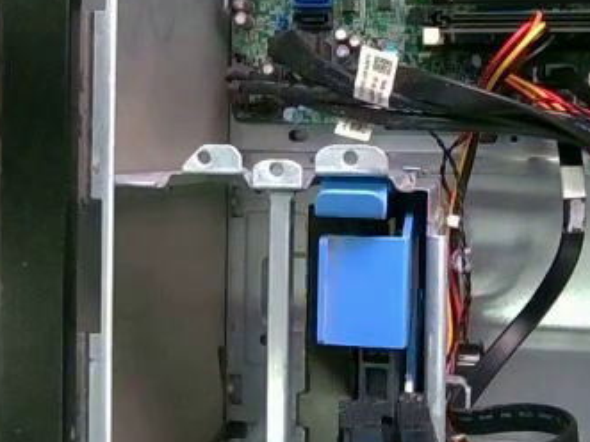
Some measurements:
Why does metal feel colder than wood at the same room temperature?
Metal conducts heat away from your skin faster than wood does.
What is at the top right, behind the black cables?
a green circuit board
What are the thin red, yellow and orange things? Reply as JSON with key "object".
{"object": "wires"}
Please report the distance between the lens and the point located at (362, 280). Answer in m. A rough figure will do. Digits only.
0.17
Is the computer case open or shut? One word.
Open
